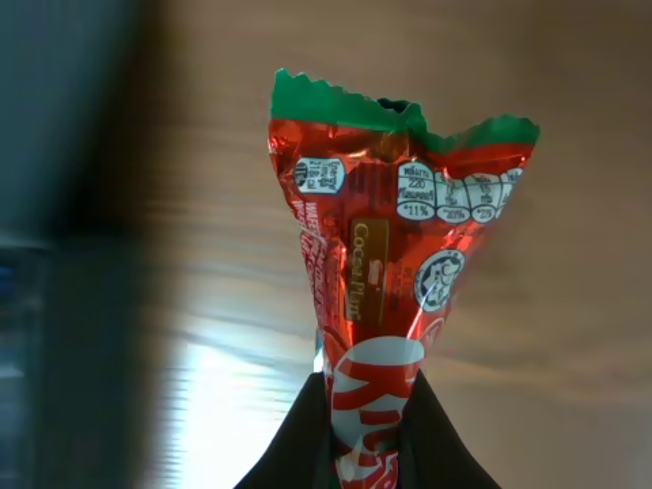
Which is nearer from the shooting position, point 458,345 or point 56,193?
point 56,193

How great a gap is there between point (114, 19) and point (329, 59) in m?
0.097

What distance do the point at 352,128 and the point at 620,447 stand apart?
0.250m

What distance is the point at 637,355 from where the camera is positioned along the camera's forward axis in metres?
0.217

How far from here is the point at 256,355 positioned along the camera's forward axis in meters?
0.241

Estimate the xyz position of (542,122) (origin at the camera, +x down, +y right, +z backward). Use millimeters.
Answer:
(-61, 109, -212)

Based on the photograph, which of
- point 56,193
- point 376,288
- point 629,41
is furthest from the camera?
point 629,41

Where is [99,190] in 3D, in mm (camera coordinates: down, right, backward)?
(-29, -120, -242)

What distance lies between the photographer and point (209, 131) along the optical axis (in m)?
0.232

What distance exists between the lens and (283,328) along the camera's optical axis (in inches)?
9.38

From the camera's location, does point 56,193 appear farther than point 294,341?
No

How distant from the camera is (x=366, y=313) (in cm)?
6.8

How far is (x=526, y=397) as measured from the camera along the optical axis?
0.226 m

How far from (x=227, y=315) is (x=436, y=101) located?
156 mm

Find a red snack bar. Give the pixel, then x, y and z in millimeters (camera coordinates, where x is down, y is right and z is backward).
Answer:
(382, 258), at (2, 9, -67)

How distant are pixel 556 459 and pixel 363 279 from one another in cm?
22.8

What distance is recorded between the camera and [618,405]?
0.221m

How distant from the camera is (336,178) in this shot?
0.069m
